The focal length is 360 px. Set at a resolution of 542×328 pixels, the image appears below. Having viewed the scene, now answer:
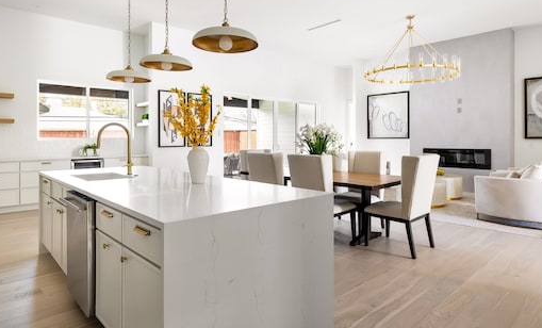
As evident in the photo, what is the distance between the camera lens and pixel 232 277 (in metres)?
1.53

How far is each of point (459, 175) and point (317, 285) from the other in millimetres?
6066

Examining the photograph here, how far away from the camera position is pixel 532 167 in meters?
4.24

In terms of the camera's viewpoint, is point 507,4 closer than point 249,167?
No

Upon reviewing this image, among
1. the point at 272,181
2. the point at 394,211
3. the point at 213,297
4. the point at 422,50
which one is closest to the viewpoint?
the point at 213,297

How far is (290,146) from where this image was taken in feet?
28.4

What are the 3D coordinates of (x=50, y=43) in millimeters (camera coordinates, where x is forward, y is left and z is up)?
(5700, 3447, 1894)

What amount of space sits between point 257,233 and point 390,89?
772 cm

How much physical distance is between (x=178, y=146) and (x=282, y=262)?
5.21m

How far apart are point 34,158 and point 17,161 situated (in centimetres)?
22

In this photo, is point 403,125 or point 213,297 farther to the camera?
point 403,125

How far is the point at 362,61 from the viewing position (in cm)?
888

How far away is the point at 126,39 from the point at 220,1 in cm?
223

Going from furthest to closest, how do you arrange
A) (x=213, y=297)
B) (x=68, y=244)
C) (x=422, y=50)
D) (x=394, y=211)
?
(x=422, y=50)
(x=394, y=211)
(x=68, y=244)
(x=213, y=297)

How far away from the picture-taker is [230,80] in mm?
7222

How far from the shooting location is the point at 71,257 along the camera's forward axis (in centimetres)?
225

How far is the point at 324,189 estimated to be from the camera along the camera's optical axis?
137 inches

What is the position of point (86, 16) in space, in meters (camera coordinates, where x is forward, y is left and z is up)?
(5.67, 2.88, 2.31)

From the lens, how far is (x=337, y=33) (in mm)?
6604

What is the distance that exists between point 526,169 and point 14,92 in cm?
717

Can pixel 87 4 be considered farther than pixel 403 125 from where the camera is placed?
No

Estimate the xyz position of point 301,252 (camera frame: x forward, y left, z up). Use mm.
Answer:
(1806, -157, -448)

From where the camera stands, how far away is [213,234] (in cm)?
145
